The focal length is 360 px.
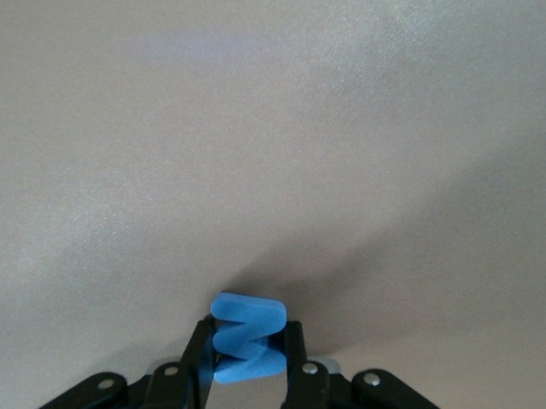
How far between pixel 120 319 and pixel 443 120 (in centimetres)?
16.5

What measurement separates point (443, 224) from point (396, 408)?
8.2cm

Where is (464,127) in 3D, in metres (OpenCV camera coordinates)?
(0.078, -0.031, 0.143)

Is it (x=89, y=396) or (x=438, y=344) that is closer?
(x=89, y=396)

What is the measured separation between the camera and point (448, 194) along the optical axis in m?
0.147

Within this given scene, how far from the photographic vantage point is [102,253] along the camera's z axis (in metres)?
0.157

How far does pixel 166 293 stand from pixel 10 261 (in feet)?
0.241

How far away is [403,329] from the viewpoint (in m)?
0.156

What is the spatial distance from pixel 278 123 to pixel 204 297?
0.083m

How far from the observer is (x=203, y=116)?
0.147 m

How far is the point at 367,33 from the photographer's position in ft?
0.460

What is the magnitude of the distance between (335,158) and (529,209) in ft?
0.275

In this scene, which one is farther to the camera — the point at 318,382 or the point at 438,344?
the point at 438,344

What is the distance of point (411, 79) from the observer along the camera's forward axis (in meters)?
0.142

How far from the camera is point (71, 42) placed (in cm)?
14.6

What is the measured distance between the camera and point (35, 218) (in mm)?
157

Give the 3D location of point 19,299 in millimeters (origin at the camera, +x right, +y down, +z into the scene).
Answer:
(-117, 44, 162)

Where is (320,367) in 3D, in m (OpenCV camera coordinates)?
(0.016, 0.053, 0.115)

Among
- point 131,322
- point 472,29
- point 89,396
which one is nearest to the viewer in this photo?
point 89,396

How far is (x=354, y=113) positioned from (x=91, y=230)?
0.407 feet

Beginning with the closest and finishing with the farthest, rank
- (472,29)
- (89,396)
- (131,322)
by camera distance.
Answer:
1. (89,396)
2. (472,29)
3. (131,322)

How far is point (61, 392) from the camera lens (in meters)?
0.168

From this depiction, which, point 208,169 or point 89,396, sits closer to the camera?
point 89,396
